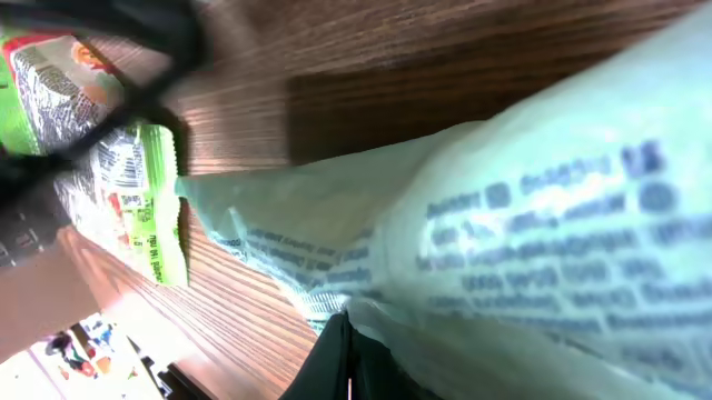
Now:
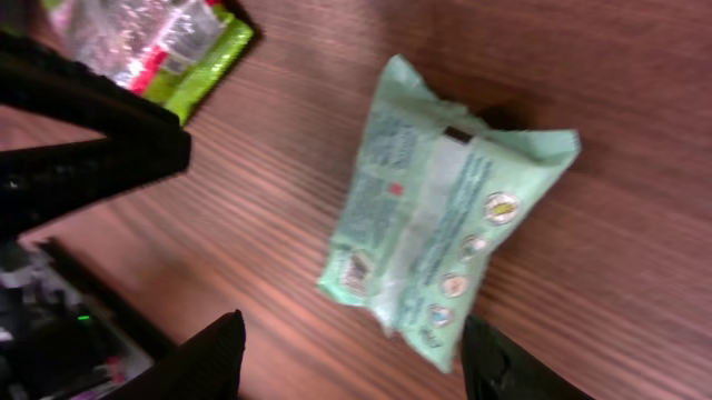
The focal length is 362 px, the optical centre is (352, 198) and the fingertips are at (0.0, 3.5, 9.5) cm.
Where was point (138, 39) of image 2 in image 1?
[89, 190]
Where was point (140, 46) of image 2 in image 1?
[93, 195]
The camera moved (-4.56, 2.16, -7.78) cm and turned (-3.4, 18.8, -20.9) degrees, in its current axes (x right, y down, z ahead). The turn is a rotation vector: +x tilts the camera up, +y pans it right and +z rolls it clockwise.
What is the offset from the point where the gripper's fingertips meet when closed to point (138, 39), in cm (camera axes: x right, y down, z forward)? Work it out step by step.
In image 1: (89, 190)
Lens distortion: small
Without the rotation = (89, 190) rotated by (3.4, -18.8, 20.9) degrees = (-126, 2)
Parallax in x = -126 − 138 = -264 px
Pixels from centre = -126 − 352 = -478 px
Depth = (focal length × move right − pixels from centre × move ahead) / parallax = (362 × (-4.56) − (-478) × (-7.78)) / (-264) = (-1650.72 − 3718.84) / (-264) = -5369.56 / (-264) = 20.3 cm
Right of the camera ≈ -12.2 cm
Down from the camera ≈ -9.1 cm
From the fingertips = (right, down, depth) − fingertips = (-12.2, -9.1, 20.3) − (0.0, 3.5, 9.5) = (-12.2, -12.6, 10.8) cm
Would closing now pinch that exact spot? no
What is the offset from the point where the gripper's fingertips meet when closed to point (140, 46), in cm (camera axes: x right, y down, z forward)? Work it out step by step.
In image 1: (93, 195)
Lens distortion: small
Without the rotation = (93, 195) rotated by (3.4, -18.8, 20.9) degrees = (-122, 12)
Parallax in x = -122 − 140 = -262 px
Pixels from centre = -122 − 352 = -474 px
Depth = (focal length × move right − pixels from centre × move ahead) / parallax = (362 × (-4.56) − (-474) × (-7.78)) / (-262) = (-1650.72 − 3687.72) / (-262) = -5338.44 / (-262) = 20.4 cm
Right of the camera ≈ -12.1 cm
Down from the camera ≈ -8.7 cm
From the fingertips = (right, down, depth) − fingertips = (-12.1, -8.7, 20.4) − (0.0, 3.5, 9.5) = (-12.1, -12.2, 10.9) cm
Would closing now pinch that exact spot? no
